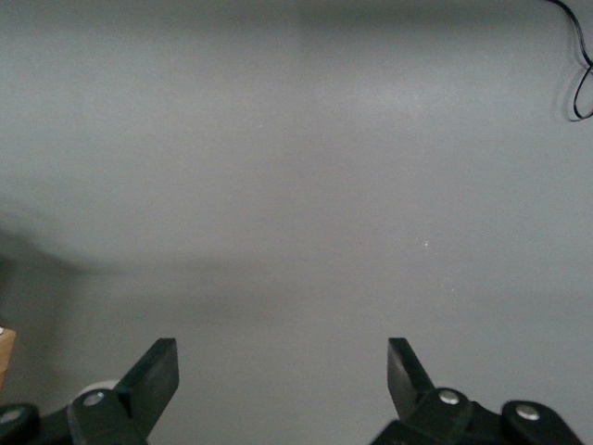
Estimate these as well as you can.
Q: What's the camera depth reading for the surface at x=119, y=273? Round it.
A: Depth: 58 centimetres.
Q: Which one is less deep in the scene, the surface at x=423, y=424 or the surface at x=288, y=369?
A: The surface at x=423, y=424, it seems.
Q: The surface at x=156, y=158 and the surface at x=471, y=413: which of them is farther from the lens?
A: The surface at x=156, y=158 sits farther back.
Q: I'm checking: the surface at x=349, y=407 further than 100 centimetres from the camera? Return a boolean.
A: False
